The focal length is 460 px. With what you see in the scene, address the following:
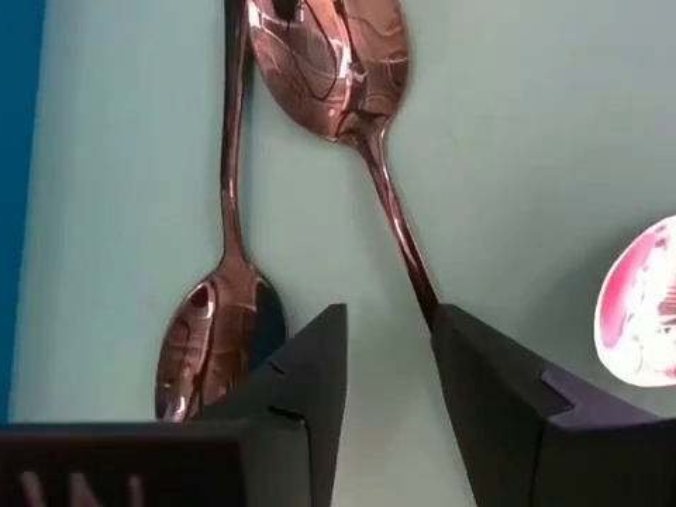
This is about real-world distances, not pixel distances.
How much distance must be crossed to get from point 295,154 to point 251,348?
0.055 m

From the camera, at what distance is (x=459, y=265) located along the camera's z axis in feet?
0.375

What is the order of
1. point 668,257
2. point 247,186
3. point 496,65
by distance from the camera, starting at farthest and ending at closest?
point 247,186 → point 496,65 → point 668,257

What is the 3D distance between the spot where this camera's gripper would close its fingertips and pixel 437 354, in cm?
0.9

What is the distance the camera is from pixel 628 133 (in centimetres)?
10.3

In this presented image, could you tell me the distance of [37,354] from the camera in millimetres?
157

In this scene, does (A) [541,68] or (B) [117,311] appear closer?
(A) [541,68]

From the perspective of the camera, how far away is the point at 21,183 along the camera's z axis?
0.487 feet

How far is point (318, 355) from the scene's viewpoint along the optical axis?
7.7 cm

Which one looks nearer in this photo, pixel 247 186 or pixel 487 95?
pixel 487 95

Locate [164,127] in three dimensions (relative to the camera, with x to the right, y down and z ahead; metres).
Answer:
(-0.054, -0.039, 0.145)

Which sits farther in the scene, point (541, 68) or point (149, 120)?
point (149, 120)

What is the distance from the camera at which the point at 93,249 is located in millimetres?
155

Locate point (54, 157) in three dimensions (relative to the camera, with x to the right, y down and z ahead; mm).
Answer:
(-95, -33, 158)

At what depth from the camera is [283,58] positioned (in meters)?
0.119

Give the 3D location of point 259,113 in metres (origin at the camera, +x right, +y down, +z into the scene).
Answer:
(-0.022, -0.041, 0.134)

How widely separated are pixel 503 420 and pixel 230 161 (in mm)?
99

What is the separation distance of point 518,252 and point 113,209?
4.93 inches

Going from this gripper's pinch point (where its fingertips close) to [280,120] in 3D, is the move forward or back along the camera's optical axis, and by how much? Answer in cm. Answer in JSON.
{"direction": "forward", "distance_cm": 2.3}

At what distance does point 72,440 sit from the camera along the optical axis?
3.4 cm

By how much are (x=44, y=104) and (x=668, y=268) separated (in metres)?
0.189

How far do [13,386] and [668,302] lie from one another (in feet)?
0.614

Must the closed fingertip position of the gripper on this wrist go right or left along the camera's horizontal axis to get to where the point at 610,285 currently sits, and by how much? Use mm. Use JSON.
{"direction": "right", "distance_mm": 42}

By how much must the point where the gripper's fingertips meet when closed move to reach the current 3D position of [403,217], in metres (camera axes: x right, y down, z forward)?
(0.001, -0.028, 0.009)

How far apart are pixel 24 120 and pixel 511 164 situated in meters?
0.148

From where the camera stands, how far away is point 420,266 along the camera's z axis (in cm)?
11.4

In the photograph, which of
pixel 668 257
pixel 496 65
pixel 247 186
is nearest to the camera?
pixel 668 257
